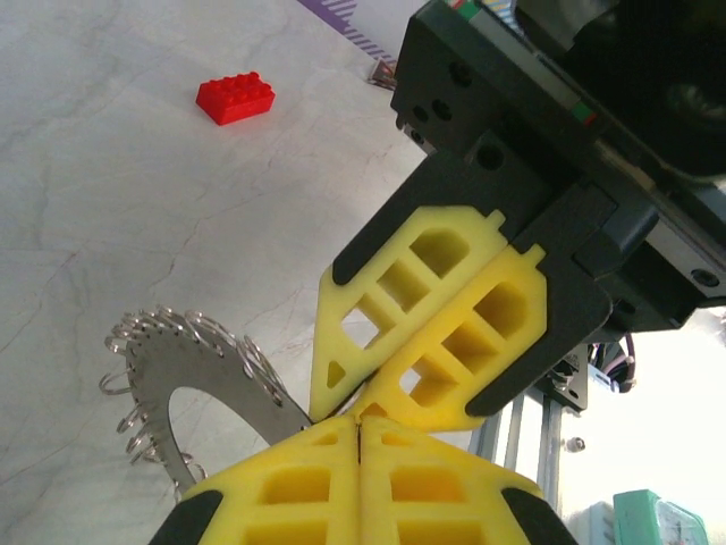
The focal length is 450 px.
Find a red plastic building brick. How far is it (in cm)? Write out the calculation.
Location: (233, 99)
Edges: (201, 107), (270, 87)
Size in the image = √((270 − 201)² + (107 − 87)²) = 72 px
Physical size ≈ 6.4 cm
Distance from the camera = focal length × physical size / size in the image = 450 × 6.4 / 72 = 40.0 cm
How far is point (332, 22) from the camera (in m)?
0.661
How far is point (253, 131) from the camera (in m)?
0.394
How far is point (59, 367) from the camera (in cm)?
22.1
